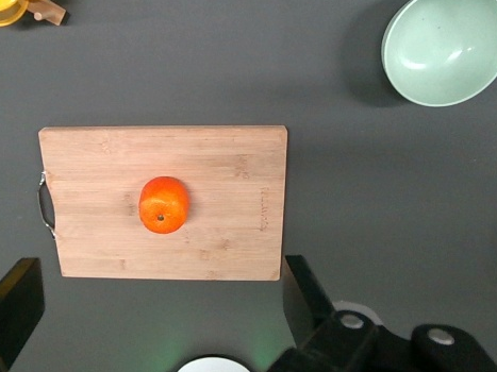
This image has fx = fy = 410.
To be in the horizontal centre of the wrist-camera image, the orange seen at column 164, row 198 would need to be nudged to the right.
To avoid the wooden cutting board seen at column 231, row 168, the gripper should sidestep left.
